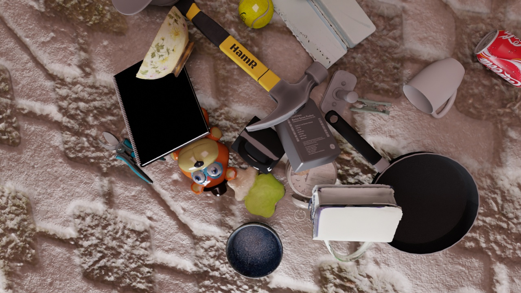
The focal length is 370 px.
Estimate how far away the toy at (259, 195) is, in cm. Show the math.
Edges: (227, 182), (275, 209)
Actual size ≈ 11.2 cm
Size in the image = sqrt((275 - 227)^2 + (209 - 182)^2) = 55 px
Distance from the camera = focal length * actual size / size in the image = 370 * 11.2 / 55 = 75.3 cm
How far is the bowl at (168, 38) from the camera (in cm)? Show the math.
Edges: (178, 9), (141, 79)
Actual size ≈ 14.2 cm
Size in the image = sqrt((178 - 141)^2 + (79 - 9)^2) = 79 px
Distance from the camera = focal length * actual size / size in the image = 370 * 14.2 / 79 = 66.5 cm
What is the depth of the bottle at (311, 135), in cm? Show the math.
Edges: (304, 105), (332, 162)
Actual size ≈ 11.8 cm
Size in the image = sqrt((332 - 304)^2 + (162 - 105)^2) = 64 px
Distance from the camera = focal length * actual size / size in the image = 370 * 11.8 / 64 = 68.2 cm
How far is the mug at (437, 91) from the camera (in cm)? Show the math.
Edges: (414, 106), (462, 65)
Actual size ≈ 11.6 cm
Size in the image = sqrt((462 - 414)^2 + (106 - 65)^2) = 63 px
Distance from the camera = focal length * actual size / size in the image = 370 * 11.6 / 63 = 68.1 cm
